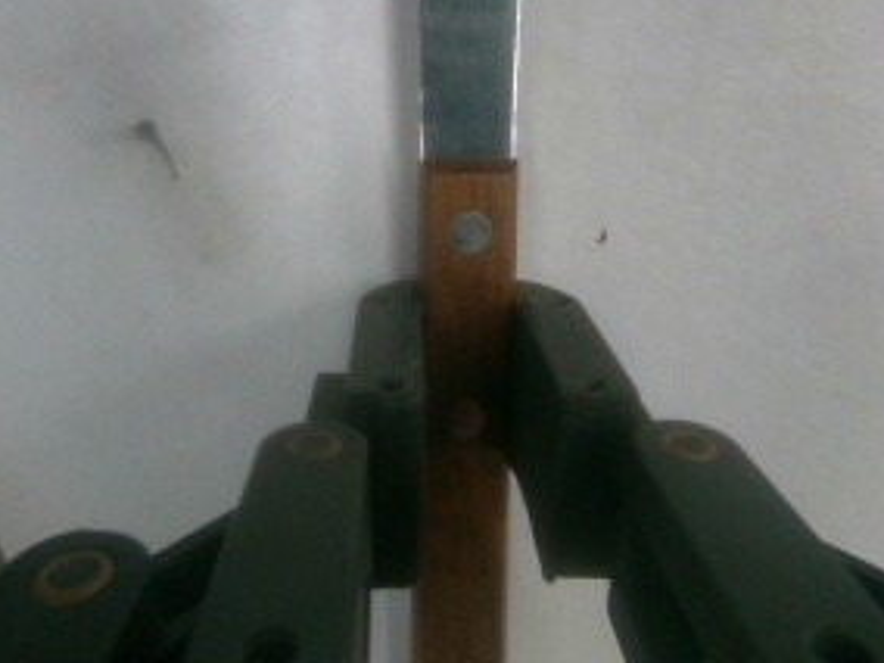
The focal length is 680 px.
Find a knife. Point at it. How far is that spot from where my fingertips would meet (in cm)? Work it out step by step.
Where the fingertips would meet: pixel (457, 329), depth ≈ 11.2 cm
Knife: pixel (468, 42), depth ≈ 8.6 cm
Forward = object depth − fingertip depth = 8.6 − 11.2 = -2.6 cm
Right of the fingertips ≈ -0.1 cm
Down from the fingertips ≈ -3.8 cm
Total distance = √(forward² + right² + down²) = √((-2.6)² + (-0.1)² + (-3.8)²) = 4.6 cm
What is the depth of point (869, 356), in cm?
12.3
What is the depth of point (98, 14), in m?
0.093
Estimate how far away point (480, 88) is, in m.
0.086
